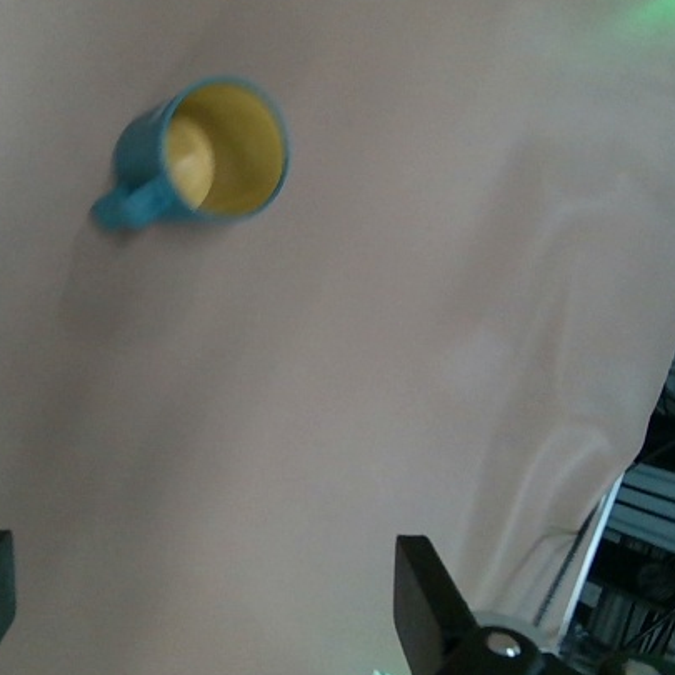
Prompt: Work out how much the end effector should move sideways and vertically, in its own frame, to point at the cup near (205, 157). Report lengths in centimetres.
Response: Left by 1.9cm / up by 13.8cm.

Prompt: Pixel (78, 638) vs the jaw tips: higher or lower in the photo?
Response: Lower.

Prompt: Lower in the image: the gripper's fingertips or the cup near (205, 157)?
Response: The gripper's fingertips.

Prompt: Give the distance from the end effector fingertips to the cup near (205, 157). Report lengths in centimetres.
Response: Roughly 33.5cm.

